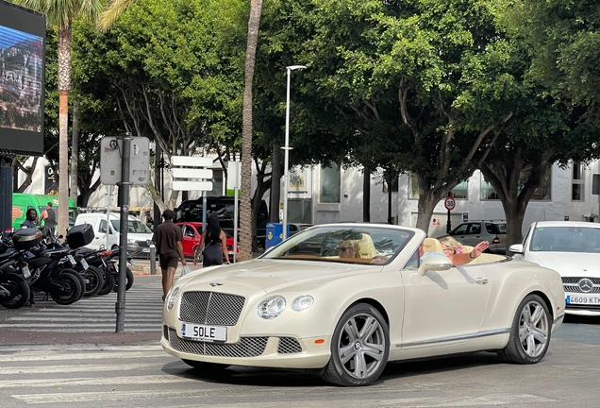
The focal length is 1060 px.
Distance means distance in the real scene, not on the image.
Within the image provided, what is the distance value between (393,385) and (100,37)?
39044mm

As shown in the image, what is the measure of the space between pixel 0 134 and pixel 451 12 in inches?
644

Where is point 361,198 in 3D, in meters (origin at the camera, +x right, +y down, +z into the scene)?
(3.94, -0.33, 67.19)

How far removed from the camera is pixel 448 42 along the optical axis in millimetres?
33625

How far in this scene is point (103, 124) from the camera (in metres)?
51.1

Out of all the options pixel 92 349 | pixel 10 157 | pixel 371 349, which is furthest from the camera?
pixel 10 157

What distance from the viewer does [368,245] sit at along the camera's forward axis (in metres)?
9.84

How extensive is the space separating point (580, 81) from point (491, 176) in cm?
1707

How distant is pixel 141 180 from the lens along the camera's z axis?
43.8ft

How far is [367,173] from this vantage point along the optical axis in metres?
51.8

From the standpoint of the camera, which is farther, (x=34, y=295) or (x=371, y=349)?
(x=34, y=295)

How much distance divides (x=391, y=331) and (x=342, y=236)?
124cm

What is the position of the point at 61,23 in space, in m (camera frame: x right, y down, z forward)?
(-7.87, -5.97, 34.88)

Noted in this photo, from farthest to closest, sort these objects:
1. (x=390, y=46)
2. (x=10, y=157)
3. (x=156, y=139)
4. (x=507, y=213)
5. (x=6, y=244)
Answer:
1. (x=156, y=139)
2. (x=507, y=213)
3. (x=390, y=46)
4. (x=10, y=157)
5. (x=6, y=244)

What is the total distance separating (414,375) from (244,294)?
2.09 metres

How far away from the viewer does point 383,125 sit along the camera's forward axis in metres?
38.6

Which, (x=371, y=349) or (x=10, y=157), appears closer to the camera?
(x=371, y=349)

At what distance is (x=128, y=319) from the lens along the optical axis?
16.0 m

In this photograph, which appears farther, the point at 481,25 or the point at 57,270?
the point at 481,25

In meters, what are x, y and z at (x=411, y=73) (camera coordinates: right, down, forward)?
(3.49, -4.08, 32.91)

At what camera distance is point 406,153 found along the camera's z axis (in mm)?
38375

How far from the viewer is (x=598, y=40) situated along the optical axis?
2338cm

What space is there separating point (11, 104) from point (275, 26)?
15724 mm
